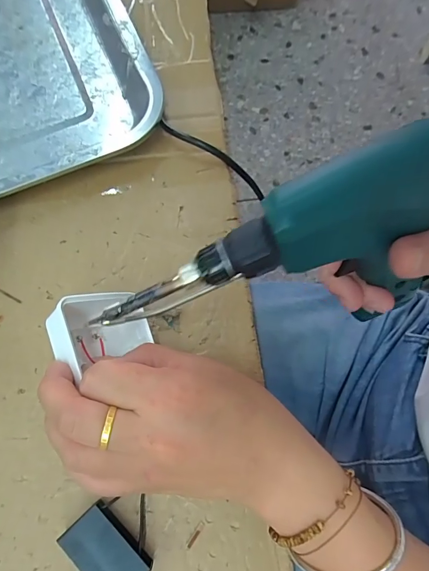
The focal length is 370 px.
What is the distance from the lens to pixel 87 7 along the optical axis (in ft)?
1.10

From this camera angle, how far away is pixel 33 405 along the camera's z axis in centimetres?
21.7

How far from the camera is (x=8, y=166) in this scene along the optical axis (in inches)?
10.98

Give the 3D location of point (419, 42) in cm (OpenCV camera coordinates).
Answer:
(69.9, -82.2, 157.3)

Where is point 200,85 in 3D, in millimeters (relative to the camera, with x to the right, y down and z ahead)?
(-16, -149, 319)

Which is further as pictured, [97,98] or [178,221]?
[97,98]

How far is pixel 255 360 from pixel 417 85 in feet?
5.22

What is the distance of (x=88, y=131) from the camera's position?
29.5 centimetres

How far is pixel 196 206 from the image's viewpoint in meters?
0.28

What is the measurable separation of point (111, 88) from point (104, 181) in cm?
8.2

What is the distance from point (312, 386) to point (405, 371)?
0.302ft

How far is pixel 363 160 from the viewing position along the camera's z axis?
162mm

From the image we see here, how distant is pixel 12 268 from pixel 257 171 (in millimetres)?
1121

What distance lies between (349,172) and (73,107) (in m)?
0.23

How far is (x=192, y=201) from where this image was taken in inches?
11.03

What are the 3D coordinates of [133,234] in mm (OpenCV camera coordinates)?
(-60, -32, 268)

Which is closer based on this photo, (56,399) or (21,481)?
(56,399)

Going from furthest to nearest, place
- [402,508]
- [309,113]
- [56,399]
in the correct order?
[309,113], [402,508], [56,399]

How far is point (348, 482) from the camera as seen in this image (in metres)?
0.18

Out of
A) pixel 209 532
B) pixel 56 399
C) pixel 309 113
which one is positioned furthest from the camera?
pixel 309 113

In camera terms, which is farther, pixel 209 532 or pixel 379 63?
pixel 379 63

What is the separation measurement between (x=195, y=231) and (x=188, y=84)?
0.13 metres

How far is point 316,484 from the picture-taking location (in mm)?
177
